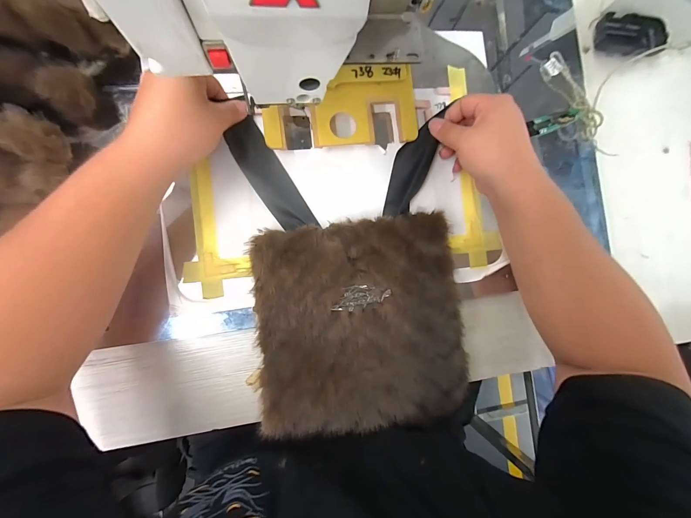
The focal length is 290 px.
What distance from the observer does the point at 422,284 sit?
35.4 cm

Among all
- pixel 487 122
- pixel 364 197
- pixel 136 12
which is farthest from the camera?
pixel 364 197

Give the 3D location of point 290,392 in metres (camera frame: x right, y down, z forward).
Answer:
(-0.058, 0.142, 0.308)

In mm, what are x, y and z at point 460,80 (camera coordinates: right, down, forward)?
(154, -239, 388)

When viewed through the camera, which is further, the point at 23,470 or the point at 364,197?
the point at 364,197

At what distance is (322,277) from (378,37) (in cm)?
29.1

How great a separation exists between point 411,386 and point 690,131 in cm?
60.1

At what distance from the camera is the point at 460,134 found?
1.046 ft

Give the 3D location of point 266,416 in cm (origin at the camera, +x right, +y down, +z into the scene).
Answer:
(-8.1, 16.2, 29.7)

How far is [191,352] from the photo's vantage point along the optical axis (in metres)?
0.348

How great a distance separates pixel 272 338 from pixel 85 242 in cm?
18.7

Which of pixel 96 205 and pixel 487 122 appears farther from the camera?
pixel 487 122

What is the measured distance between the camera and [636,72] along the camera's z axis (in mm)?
460

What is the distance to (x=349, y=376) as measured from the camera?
33.0 cm

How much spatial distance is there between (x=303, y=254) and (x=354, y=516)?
9.31 inches

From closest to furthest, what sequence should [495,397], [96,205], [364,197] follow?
[96,205]
[364,197]
[495,397]

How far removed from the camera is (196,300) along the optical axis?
33.0 centimetres

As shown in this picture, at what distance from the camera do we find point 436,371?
1.187 feet

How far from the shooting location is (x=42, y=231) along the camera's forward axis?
21.7cm

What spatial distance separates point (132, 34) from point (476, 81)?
1.286ft

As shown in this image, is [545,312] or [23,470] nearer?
[23,470]

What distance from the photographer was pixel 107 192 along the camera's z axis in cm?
23.5

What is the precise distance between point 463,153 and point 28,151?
419mm
